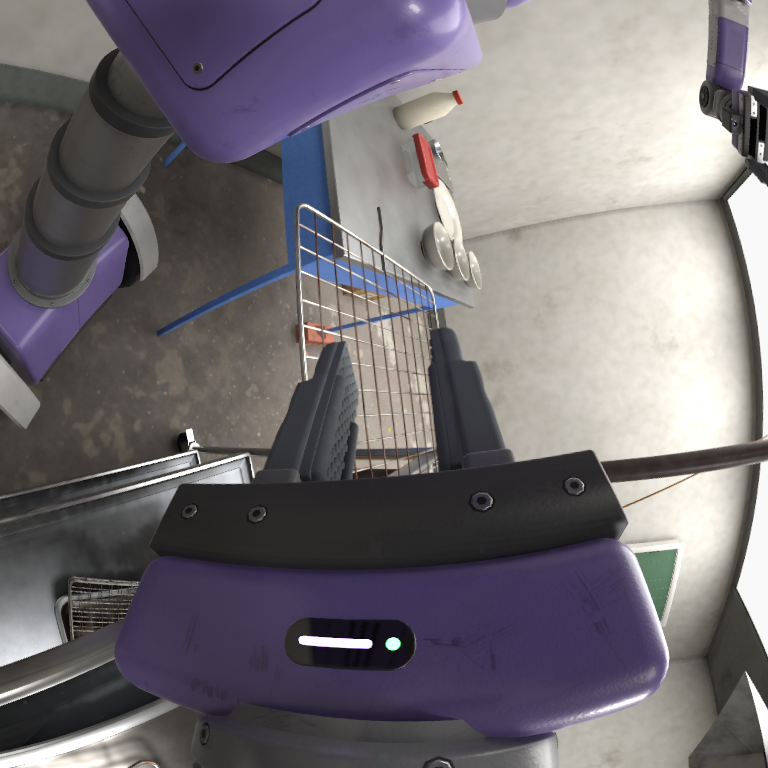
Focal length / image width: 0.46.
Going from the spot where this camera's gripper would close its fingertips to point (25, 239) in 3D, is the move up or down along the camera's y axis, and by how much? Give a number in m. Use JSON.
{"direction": "up", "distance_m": 0.199}

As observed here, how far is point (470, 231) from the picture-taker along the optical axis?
2.538m

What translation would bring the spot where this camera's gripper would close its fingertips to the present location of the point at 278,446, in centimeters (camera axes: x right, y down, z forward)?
(-3.3, 2.7, -5.7)

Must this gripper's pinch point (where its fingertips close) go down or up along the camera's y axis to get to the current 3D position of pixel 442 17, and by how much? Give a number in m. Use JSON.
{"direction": "up", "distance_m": 0.075}

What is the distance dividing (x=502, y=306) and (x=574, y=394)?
0.881 metres

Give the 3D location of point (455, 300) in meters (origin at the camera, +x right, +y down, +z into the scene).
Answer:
(0.229, -0.267, 1.099)

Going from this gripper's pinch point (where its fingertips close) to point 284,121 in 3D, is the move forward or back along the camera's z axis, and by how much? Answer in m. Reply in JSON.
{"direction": "back", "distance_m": 0.073}

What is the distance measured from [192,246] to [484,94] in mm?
1252

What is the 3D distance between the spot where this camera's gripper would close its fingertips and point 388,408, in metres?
2.064

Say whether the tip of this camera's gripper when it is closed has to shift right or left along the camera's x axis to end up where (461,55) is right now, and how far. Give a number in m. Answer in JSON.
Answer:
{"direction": "right", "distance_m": 0.027}

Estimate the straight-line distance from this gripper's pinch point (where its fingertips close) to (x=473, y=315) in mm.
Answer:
2749

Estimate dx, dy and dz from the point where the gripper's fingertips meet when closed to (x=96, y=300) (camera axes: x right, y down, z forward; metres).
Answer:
(-0.657, -0.181, 0.451)

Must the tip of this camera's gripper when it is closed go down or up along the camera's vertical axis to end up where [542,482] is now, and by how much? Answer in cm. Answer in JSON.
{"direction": "down", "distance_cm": 2.7}

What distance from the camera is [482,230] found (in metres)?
2.531

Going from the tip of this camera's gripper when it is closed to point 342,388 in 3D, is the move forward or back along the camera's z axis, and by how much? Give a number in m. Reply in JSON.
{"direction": "back", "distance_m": 0.033}

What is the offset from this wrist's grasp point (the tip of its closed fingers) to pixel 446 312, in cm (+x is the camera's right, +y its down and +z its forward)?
(51.3, -58.2, 270.9)

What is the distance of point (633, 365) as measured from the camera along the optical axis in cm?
216.0

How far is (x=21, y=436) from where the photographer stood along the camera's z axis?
1.842ft

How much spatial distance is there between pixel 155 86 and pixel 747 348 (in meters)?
3.213

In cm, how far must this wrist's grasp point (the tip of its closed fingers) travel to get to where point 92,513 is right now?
65.7
